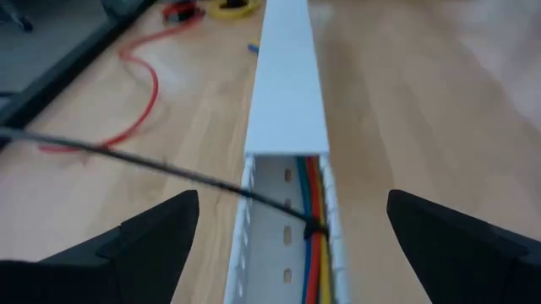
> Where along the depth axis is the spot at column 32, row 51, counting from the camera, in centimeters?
Roughly 205.3 cm from the viewpoint.
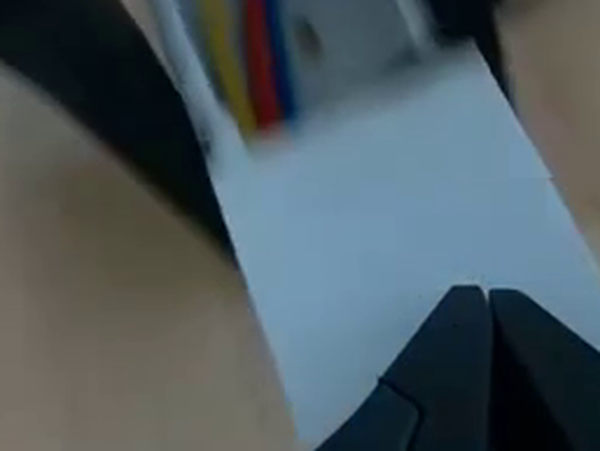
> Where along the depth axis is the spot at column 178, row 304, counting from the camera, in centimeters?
Roughly 15.6 cm from the viewpoint.
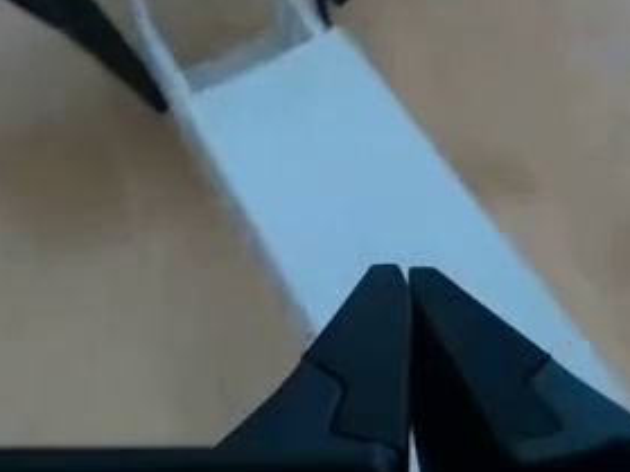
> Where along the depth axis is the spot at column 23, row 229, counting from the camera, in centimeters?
Roughly 24.5 cm from the viewpoint.
